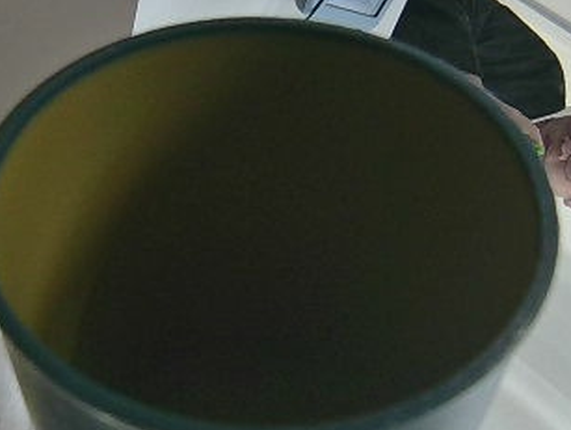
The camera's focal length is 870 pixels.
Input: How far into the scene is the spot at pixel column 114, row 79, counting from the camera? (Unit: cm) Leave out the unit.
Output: 14.1
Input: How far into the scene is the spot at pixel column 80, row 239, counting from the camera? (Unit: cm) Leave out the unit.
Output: 15.4
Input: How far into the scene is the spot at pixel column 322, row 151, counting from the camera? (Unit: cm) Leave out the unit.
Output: 15.6
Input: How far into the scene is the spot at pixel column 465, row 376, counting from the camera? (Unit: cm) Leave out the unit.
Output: 10.3
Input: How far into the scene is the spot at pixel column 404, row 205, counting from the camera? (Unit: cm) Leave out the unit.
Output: 15.3
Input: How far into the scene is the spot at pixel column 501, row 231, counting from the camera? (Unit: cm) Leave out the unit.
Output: 13.5
